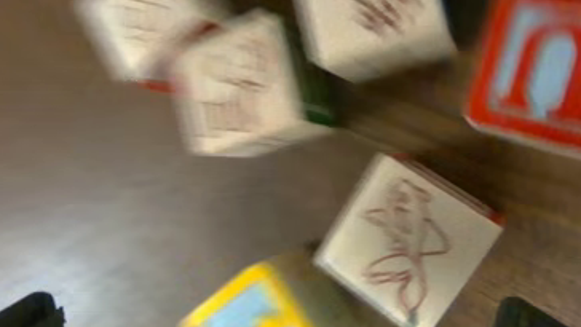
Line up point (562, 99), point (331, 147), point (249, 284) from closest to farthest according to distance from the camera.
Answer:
point (562, 99), point (249, 284), point (331, 147)

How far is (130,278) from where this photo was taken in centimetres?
18.5

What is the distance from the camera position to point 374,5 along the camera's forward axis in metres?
0.121

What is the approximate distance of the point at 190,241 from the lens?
6.92 inches

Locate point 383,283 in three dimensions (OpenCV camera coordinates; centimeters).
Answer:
(2.1, 2.7, 11.9)

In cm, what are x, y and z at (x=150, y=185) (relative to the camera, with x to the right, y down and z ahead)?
(-4.9, 0.8, 18.2)

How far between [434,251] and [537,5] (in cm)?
5.6

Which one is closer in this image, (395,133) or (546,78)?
(546,78)

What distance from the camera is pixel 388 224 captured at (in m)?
0.119

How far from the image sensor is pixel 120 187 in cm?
18.7

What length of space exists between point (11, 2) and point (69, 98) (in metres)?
0.055

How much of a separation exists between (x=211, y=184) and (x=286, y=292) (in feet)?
0.185

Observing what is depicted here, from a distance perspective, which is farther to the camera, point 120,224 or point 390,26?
point 120,224

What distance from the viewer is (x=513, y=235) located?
139 millimetres

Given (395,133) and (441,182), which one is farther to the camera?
(395,133)

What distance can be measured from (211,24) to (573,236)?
11.0 centimetres

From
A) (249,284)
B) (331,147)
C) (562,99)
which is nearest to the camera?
(562,99)

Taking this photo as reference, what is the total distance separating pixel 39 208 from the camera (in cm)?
20.2

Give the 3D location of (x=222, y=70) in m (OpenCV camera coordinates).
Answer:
(-0.018, -0.025, 0.136)

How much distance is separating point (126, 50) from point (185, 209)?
5.8 centimetres

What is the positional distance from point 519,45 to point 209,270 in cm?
11.5

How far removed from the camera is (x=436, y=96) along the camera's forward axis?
0.146 meters

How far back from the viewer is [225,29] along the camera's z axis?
0.136 metres
